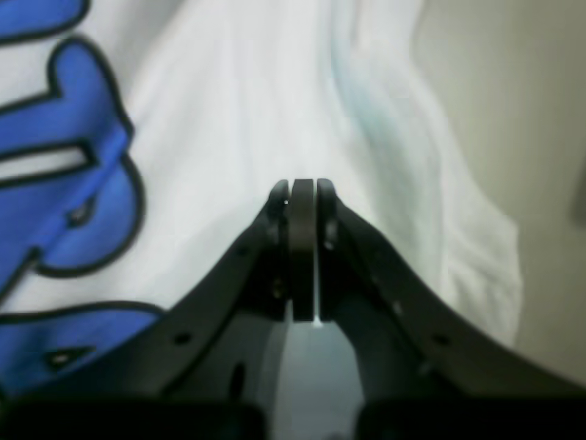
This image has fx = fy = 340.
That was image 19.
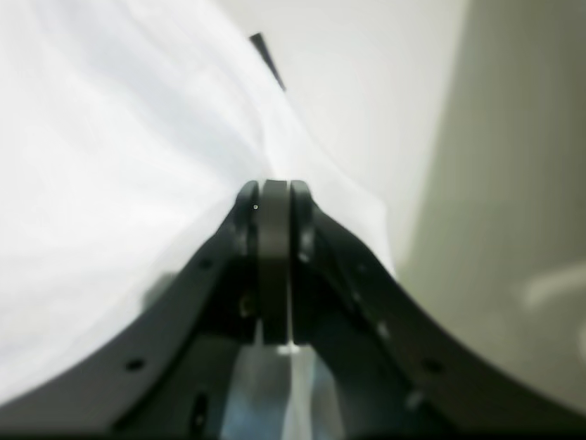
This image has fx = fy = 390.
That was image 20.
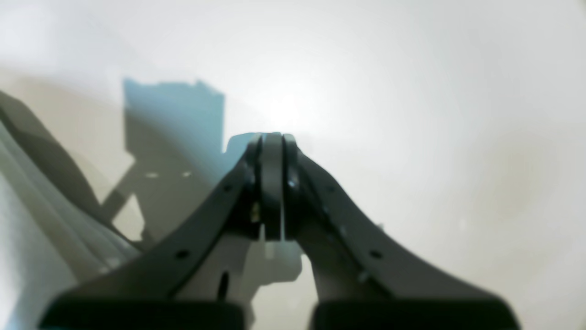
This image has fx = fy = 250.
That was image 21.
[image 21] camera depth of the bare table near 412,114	12.7 centimeters
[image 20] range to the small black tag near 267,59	11.3 centimeters
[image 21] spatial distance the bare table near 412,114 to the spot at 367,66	3.4 centimeters
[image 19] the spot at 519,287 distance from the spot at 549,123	8.3 centimeters
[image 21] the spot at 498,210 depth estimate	15.4 centimeters
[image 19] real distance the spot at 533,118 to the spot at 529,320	9.8 centimeters
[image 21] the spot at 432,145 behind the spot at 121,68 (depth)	3.5 centimeters
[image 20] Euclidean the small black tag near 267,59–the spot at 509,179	9.7 centimeters
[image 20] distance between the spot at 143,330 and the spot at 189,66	7.3 centimeters
